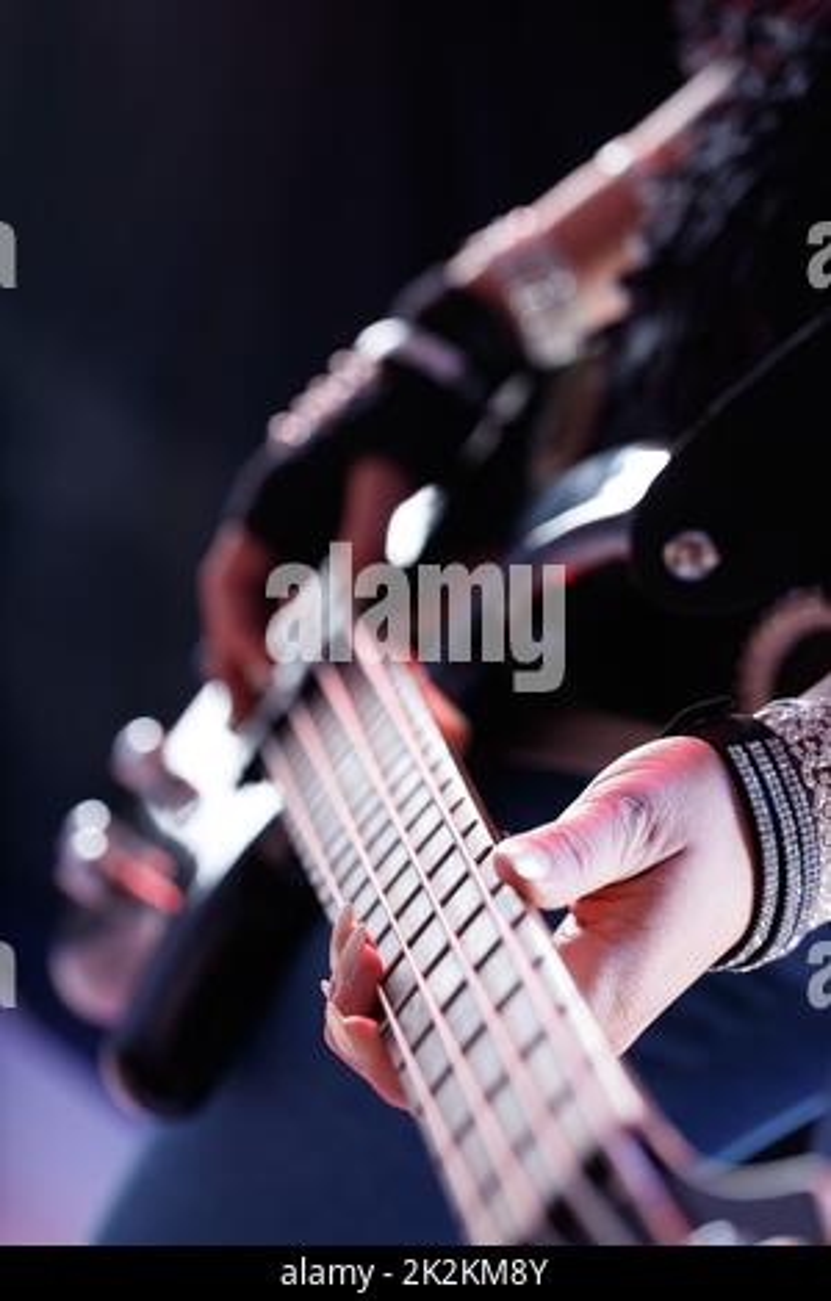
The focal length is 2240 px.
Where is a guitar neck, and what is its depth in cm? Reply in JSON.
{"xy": [463, 970], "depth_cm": 105.7}
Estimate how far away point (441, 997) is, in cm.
106.8
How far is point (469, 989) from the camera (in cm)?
104.5
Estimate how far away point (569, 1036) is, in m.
0.970
